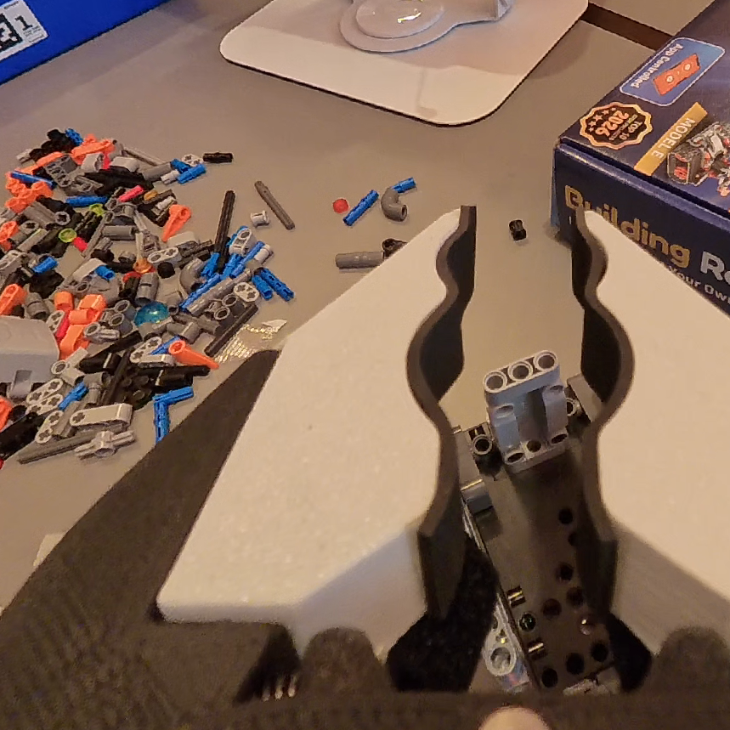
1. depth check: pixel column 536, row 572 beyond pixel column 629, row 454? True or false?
true
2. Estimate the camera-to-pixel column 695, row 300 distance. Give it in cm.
9.4 cm
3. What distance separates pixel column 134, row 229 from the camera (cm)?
39.9 cm
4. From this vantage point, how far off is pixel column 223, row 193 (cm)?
40.5 cm
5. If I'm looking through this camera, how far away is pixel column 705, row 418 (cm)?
7.7 cm
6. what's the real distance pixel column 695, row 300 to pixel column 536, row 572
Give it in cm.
14.5 cm
